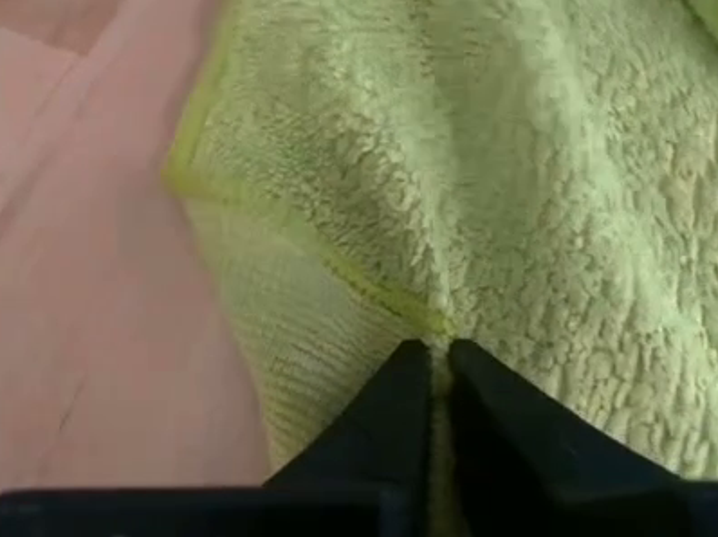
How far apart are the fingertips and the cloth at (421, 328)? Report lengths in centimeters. 0.7
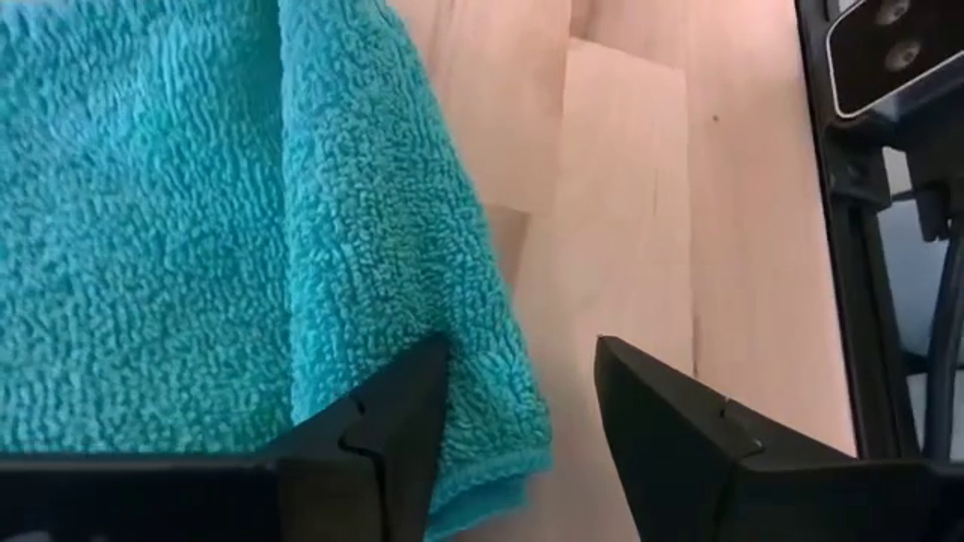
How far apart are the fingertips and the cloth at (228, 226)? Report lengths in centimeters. 7.3
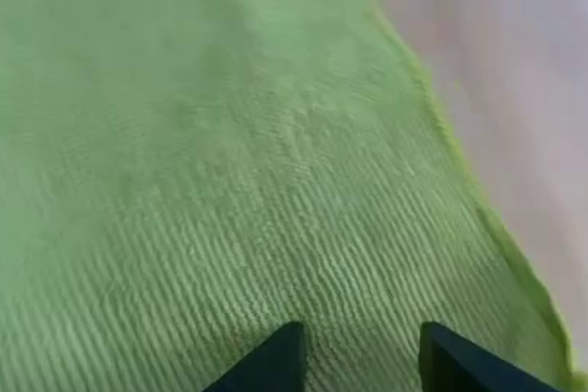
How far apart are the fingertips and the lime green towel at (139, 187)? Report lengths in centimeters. 6.7
